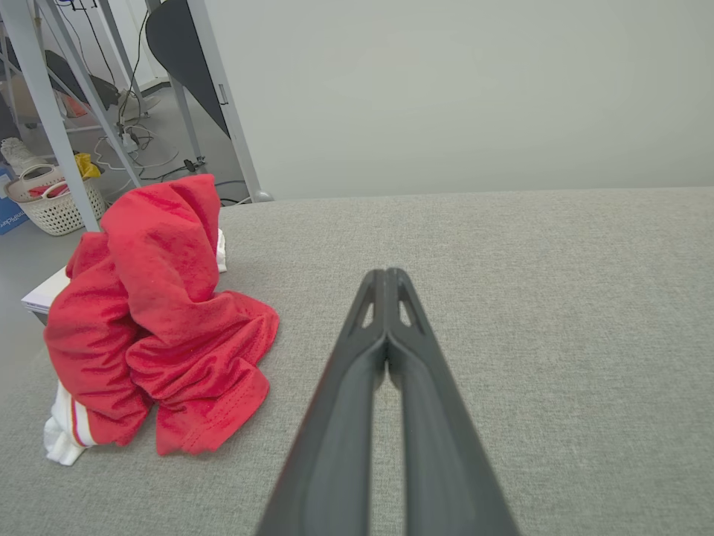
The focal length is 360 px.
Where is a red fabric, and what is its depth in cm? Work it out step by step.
Pixel: (158, 341)
Edge pixels: (106, 213), (215, 448)
Apparent size = sqrt((215 - 106)^2 + (448 - 213)^2) = 259 px
Real size ≈ 16.0 cm
Depth = focal length * real size / apparent size = 360 * 16.0 / 259 = 22.2 cm
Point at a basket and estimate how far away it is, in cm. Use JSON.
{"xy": [53, 213], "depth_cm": 113.4}
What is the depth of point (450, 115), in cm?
60.8
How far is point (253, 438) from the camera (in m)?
0.227
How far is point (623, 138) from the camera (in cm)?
59.3
